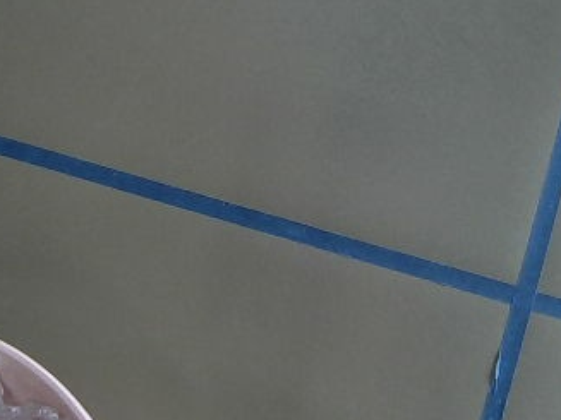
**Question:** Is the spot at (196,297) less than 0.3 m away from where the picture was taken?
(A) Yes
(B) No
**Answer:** (B)

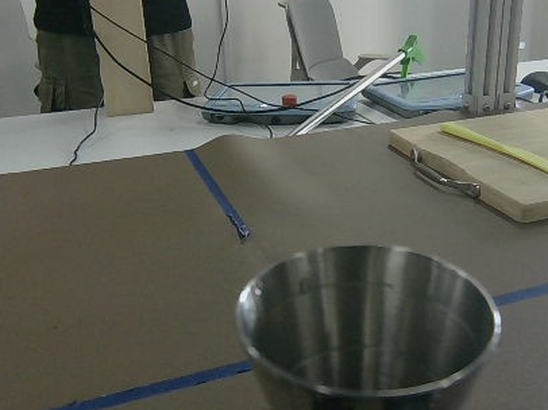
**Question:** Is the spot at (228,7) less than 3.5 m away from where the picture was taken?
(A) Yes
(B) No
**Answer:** (A)

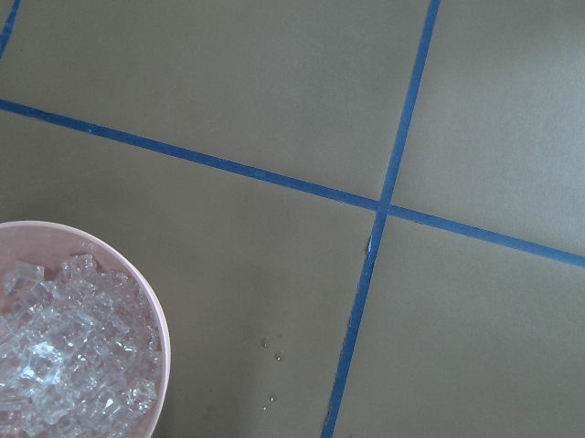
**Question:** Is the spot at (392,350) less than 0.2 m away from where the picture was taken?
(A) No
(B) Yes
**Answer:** (A)

